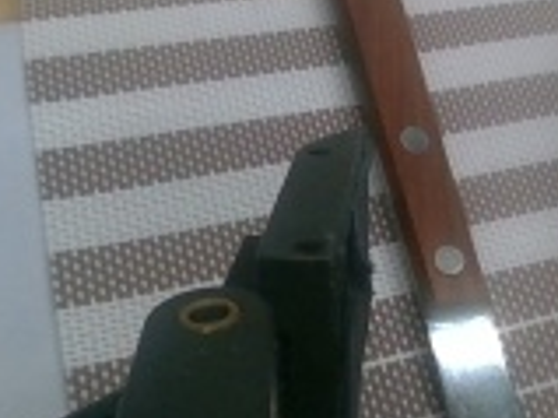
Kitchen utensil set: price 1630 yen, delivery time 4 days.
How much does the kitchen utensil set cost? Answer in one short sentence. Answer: The kitchen utensil set costs 1630 yen.
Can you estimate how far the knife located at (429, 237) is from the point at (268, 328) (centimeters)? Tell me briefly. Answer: Approximately 8.1 cm.
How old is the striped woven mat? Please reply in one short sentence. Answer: I can't tell how old the mat is from a photo.
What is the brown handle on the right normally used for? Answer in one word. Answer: Gripping
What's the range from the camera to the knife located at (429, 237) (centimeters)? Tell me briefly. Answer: About 14.9 cm.
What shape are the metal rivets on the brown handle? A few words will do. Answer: Round, like small discs
